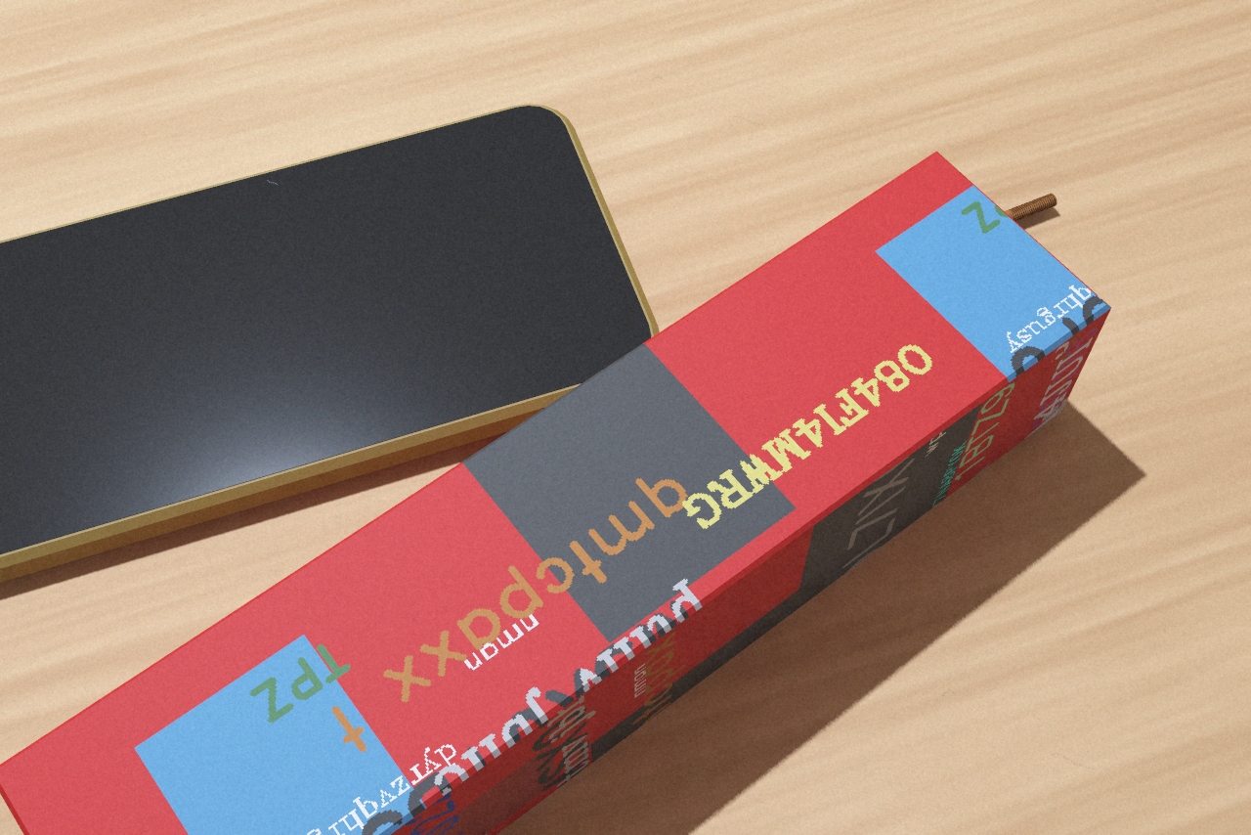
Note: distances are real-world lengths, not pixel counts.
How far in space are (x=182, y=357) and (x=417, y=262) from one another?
5.0cm

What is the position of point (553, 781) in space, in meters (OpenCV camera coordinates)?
(-0.012, 0.062, 0.263)

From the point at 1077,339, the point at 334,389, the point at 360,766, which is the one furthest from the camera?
the point at 334,389

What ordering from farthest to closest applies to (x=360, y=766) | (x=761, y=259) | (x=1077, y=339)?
(x=761, y=259) > (x=1077, y=339) > (x=360, y=766)

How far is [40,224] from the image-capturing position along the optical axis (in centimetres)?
33.0

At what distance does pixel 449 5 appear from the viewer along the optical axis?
36.1cm

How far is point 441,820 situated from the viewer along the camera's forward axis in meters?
0.239

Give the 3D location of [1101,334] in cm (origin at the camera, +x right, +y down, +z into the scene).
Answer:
(9.7, -1.7, 31.5)

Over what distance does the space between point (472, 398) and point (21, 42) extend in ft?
0.489

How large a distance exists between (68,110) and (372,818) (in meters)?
0.195

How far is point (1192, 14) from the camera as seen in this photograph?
35.9cm

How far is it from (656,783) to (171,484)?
10.6cm

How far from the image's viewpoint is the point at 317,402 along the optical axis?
0.298 m

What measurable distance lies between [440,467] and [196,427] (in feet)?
0.154

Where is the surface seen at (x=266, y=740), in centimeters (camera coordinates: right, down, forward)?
(-5.4, 4.9, 23.4)

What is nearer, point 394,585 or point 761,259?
point 394,585

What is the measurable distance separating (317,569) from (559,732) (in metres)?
0.047

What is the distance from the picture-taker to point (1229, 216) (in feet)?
1.082

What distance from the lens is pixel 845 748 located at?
27.2 centimetres

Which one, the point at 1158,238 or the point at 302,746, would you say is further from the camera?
the point at 1158,238

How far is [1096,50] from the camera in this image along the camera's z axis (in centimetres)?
35.4

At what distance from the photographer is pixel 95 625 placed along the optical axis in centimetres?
28.4
